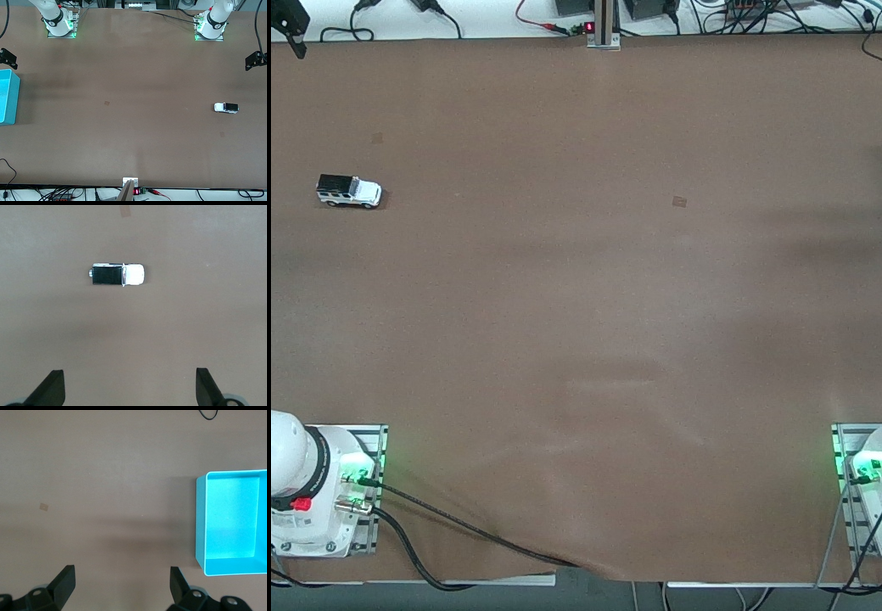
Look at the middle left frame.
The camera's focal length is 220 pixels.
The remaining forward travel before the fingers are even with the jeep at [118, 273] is 14.9 inches.
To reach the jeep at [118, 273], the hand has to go left.
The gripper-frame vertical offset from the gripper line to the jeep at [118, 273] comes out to 2.6 inches up.
